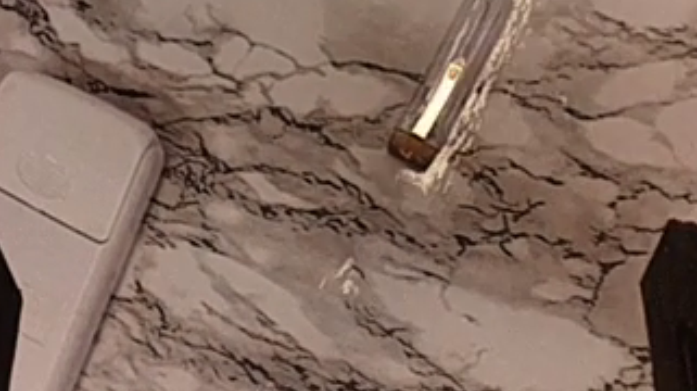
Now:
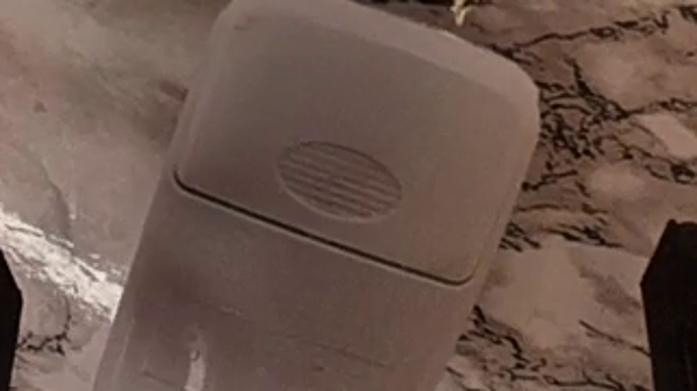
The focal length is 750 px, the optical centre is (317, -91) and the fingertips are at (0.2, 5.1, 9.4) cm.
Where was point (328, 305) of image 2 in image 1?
[34, 248]
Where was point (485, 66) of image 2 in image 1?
[128, 123]
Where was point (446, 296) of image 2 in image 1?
[94, 250]
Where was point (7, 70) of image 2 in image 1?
out of view
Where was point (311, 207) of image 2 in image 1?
[29, 189]
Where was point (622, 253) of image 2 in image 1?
[228, 259]
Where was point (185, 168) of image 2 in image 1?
out of view
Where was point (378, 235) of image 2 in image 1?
[61, 209]
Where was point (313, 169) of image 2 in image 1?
[32, 168]
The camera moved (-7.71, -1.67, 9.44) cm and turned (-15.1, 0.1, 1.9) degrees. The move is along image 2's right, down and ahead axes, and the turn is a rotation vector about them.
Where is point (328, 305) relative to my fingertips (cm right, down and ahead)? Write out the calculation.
Match in image 1: (34, 248)
Lens distortion: too large to triangulate
Estimated depth ≈ 10.4 cm
Right of the camera ≈ 0.2 cm
Down from the camera ≈ 6.0 cm
Offset = (right, down, depth) - fingertips = (0.2, 6.0, 10.4) - (0.2, 5.1, 9.4) = (0.0, 0.9, 1.0) cm
Between the fingers? maybe
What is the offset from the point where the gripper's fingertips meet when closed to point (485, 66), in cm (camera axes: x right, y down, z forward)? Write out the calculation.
Match in image 1: (128, 123)
Lens distortion: large, but it mostly cancels out here
Corrected for the turn = (128, 123) rotated by (15.1, -0.1, -1.9) degrees = (138, -74)
Disparity in x = 138 - 485 = -347 px
Pixels from centre = 138 - 317 = -179 px
Depth = (focal length × move right - pixels from centre × move ahead) / disparity = (750 × (-7.71) - (-179) × 9.44) / (-347) = (-5782.5 - (-1689.76)) / (-347) = -4092.74 / (-347) = 11.8 cm
Right of the camera = (x - centre x) × depth / focal length = (485 - 317) × 11.8 / 750 = 2.6 cm
Down from the camera = (y - centre y) × depth / focal length = (66 - (-91)) × 11.8 / 750 = 2.5 cm
Offset = (right, down, depth) - fingertips = (2.6, 2.5, 11.8) - (0.2, 5.1, 9.4) = (2.4, -2.6, 2.4) cm
Between the fingers? no
